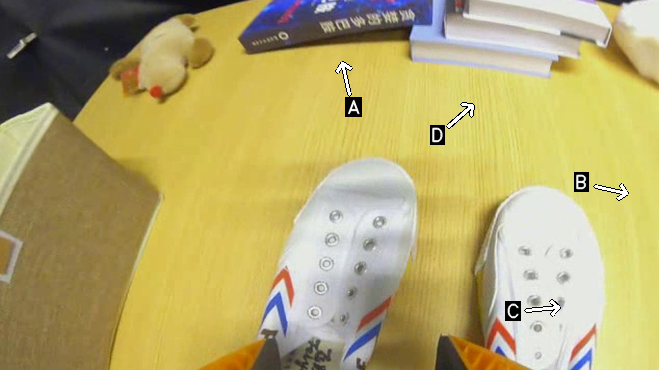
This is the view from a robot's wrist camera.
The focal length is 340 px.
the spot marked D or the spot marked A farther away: the spot marked A
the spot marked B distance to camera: 21.6cm
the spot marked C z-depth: 15.2cm
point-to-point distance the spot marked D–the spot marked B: 17.9cm
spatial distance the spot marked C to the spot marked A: 36.4cm
